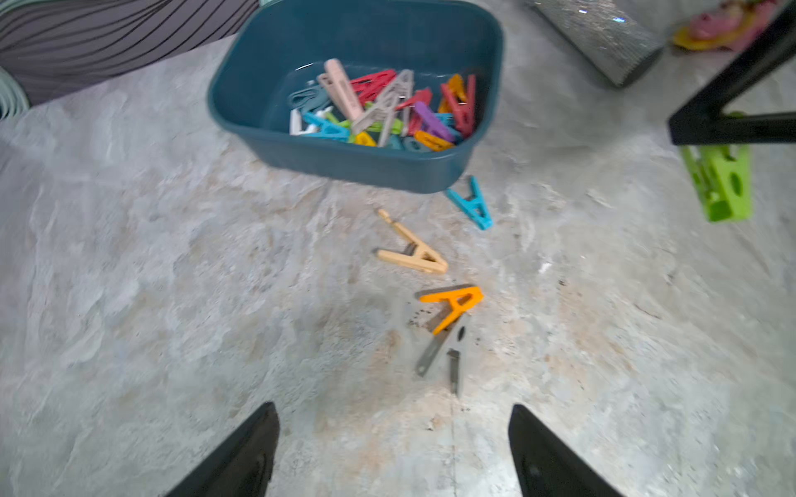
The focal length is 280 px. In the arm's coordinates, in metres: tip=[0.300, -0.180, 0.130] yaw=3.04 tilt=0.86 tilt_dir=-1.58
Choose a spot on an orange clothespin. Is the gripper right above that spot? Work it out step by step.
Orange clothespin: pixel (462, 299)
Spot straight below the gripper: (410, 391)
Error right in the picture ≈ 0.043 m
Error up in the picture ≈ 0.063 m
Picture right, in the arm's axes = (cos(yaw), sin(yaw)) = (cos(3.04), sin(3.04)) = (-0.995, 0.101)
Picture up, in the arm's axes = (-sin(yaw), cos(yaw)) = (-0.101, -0.995)
Move = error right × picture right + error up × picture up = 0.043 × (-0.995, 0.101) + 0.063 × (-0.101, -0.995) = (-0.049, -0.058) m
Target = tip + move = (0.300, -0.180) + (-0.049, -0.058) = (0.251, -0.238) m
Distance to move = √((-0.049)² + (-0.058)²) = 0.076 m
Lined up (within 0.02 m)? 0.076 ≥ 0.02, so no
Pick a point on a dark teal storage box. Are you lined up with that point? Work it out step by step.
Dark teal storage box: pixel (438, 38)
Spot straight below the gripper: (410, 391)
Error right in the picture ≈ 0.038 m
Error up in the picture ≈ 0.302 m
Picture right, in the arm's axes = (cos(yaw), sin(yaw)) = (cos(3.04), sin(3.04)) = (-0.995, 0.101)
Picture up, in the arm's axes = (-sin(yaw), cos(yaw)) = (-0.101, -0.995)
Move = error right × picture right + error up × picture up = 0.038 × (-0.995, 0.101) + 0.302 × (-0.101, -0.995) = (-0.068, -0.297) m
Target = tip + move = (0.300, -0.180) + (-0.068, -0.297) = (0.232, -0.477) m
Distance to move = √((-0.068)² + (-0.297)²) = 0.305 m
Lined up (within 0.02 m)? 0.305 ≥ 0.02, so no
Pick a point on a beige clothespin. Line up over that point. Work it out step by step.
Beige clothespin: pixel (424, 259)
Spot straight below the gripper: (410, 391)
Error right in the picture ≈ 0.014 m
Error up in the picture ≈ 0.095 m
Picture right, in the arm's axes = (cos(yaw), sin(yaw)) = (cos(3.04), sin(3.04)) = (-0.995, 0.101)
Picture up, in the arm's axes = (-sin(yaw), cos(yaw)) = (-0.101, -0.995)
Move = error right × picture right + error up × picture up = 0.014 × (-0.995, 0.101) + 0.095 × (-0.101, -0.995) = (-0.024, -0.093) m
Target = tip + move = (0.300, -0.180) + (-0.024, -0.093) = (0.276, -0.273) m
Distance to move = √((-0.024)² + (-0.093)²) = 0.096 m
Lined up to begin with (within 0.02 m)? 0.096 ≥ 0.02, so no
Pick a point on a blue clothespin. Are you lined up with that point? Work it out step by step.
Blue clothespin: pixel (474, 206)
Spot straight below the gripper: (410, 391)
Error right in the picture ≈ 0.059 m
Error up in the picture ≈ 0.139 m
Picture right, in the arm's axes = (cos(yaw), sin(yaw)) = (cos(3.04), sin(3.04)) = (-0.995, 0.101)
Picture up, in the arm's axes = (-sin(yaw), cos(yaw)) = (-0.101, -0.995)
Move = error right × picture right + error up × picture up = 0.059 × (-0.995, 0.101) + 0.139 × (-0.101, -0.995) = (-0.073, -0.132) m
Target = tip + move = (0.300, -0.180) + (-0.073, -0.132) = (0.227, -0.312) m
Distance to move = √((-0.073)² + (-0.132)²) = 0.151 m
Lined up (within 0.02 m)? 0.151 ≥ 0.02, so no
